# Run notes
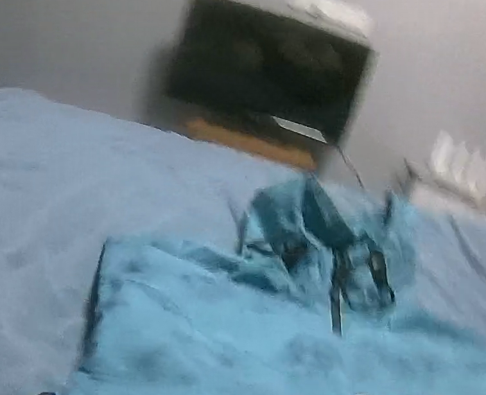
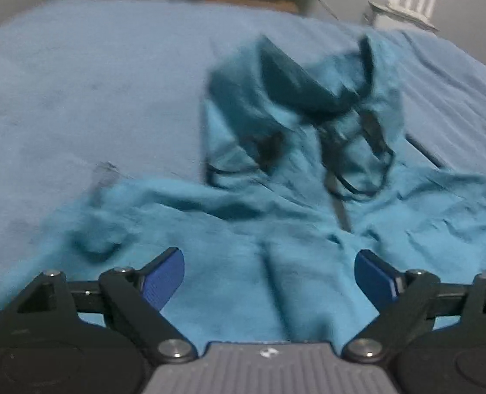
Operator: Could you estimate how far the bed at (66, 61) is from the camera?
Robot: 0.50m
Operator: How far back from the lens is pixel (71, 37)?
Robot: 0.60m
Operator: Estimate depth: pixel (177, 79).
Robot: 0.49m
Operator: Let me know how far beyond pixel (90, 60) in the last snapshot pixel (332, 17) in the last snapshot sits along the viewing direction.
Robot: 1.12m
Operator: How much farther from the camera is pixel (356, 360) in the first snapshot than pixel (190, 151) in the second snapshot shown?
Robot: 0.16m
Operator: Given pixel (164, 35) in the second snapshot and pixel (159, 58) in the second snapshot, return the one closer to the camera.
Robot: pixel (159, 58) in the second snapshot
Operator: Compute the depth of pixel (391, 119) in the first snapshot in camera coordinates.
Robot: 2.05m
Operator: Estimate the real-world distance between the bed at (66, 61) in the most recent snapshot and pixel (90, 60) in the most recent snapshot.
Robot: 0.05m
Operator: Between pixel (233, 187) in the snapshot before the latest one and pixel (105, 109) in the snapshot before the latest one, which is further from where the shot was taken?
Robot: pixel (105, 109) in the snapshot before the latest one
